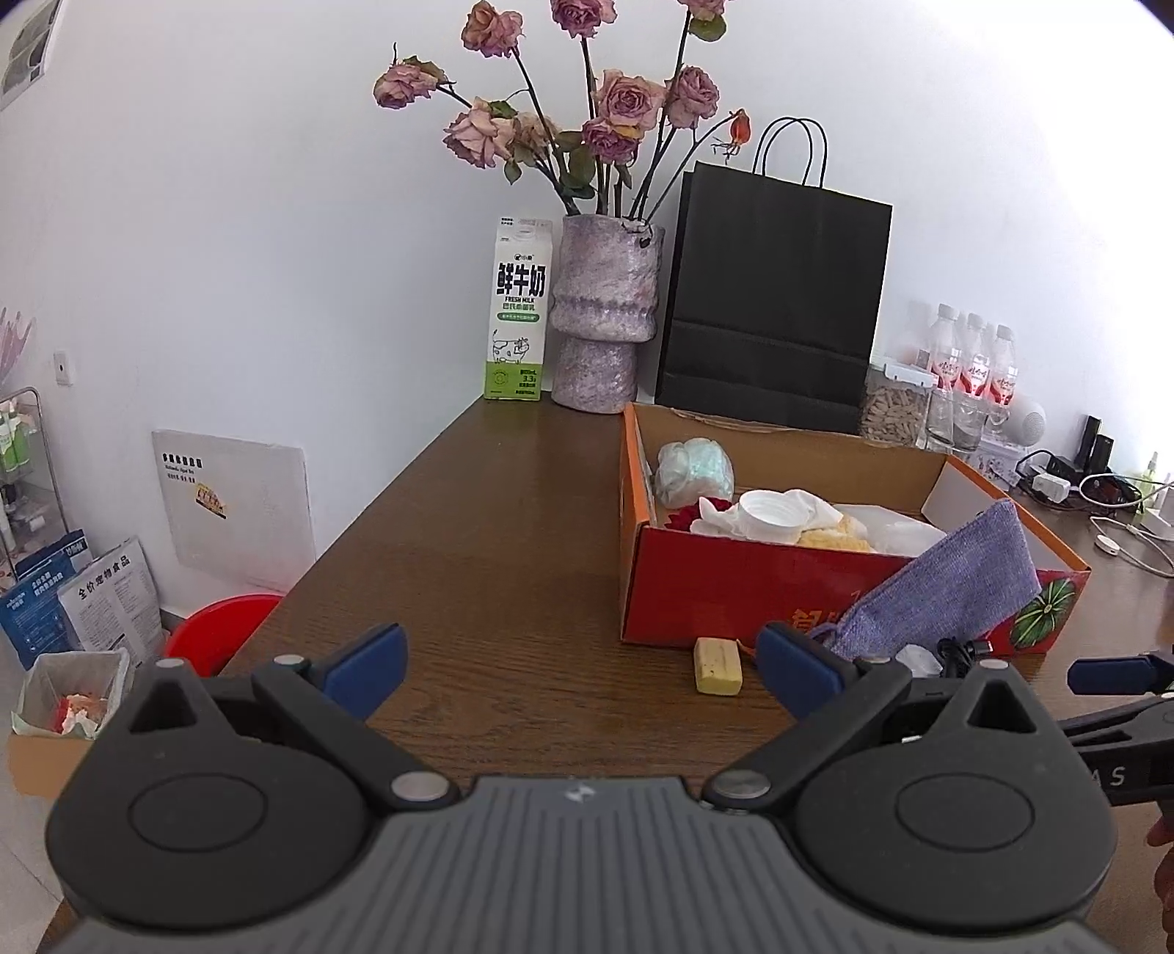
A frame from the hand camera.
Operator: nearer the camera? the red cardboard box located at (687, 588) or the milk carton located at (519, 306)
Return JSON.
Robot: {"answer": "red cardboard box"}
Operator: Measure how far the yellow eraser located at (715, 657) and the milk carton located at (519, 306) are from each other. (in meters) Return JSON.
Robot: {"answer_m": 0.511}
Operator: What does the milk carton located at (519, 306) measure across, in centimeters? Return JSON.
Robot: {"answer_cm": 6.9}
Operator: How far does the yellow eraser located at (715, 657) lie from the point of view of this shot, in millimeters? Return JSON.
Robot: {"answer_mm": 259}
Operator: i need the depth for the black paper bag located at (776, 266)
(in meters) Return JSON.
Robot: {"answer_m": 0.582}
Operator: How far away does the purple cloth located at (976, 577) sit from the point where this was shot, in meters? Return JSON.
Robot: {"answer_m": 0.239}
